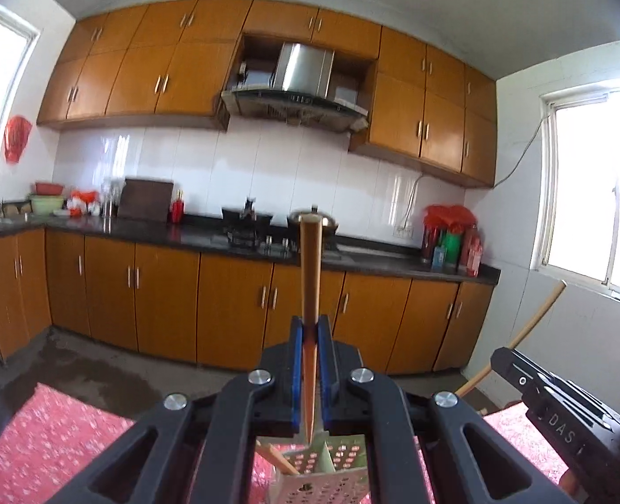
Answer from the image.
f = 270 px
what's the real distance point (336, 305) to the grey perforated utensil holder at (315, 486)
In feet, please. Leave out the unit.
=> 4.0
Guess how far the grey perforated utensil holder at (315, 486) is from the lens. In feet, please. Leave out the unit.
=> 0.7
Point (486, 381) — depth? In feet, please. Leave out the unit.
=> 4.8
What depth would a depth sensor at the camera report for point (416, 85)? In feet, please. Leave out the unit.
=> 4.8
How far is point (378, 229) from me, looking through this camera? In feet, please. Leave out the unit.
=> 6.5
